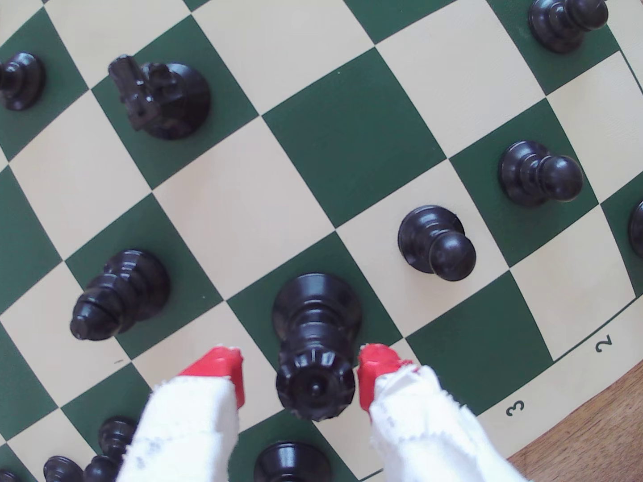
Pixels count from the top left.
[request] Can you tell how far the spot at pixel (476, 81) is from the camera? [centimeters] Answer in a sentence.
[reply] Relative to the camera, the spot at pixel (476, 81) sits at a depth of 13.9 cm.
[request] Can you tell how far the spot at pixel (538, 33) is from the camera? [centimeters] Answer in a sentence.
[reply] Relative to the camera, the spot at pixel (538, 33) sits at a depth of 13.3 cm.
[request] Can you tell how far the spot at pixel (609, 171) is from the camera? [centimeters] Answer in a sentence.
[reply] Relative to the camera, the spot at pixel (609, 171) sits at a depth of 14.4 cm.
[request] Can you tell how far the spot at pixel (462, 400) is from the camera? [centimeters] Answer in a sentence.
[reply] Relative to the camera, the spot at pixel (462, 400) sits at a depth of 15.5 cm.
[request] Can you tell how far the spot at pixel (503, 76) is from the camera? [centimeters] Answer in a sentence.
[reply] Relative to the camera, the spot at pixel (503, 76) sits at a depth of 13.9 cm.
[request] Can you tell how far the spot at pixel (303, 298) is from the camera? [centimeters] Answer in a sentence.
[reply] Relative to the camera, the spot at pixel (303, 298) sits at a depth of 13.8 cm.
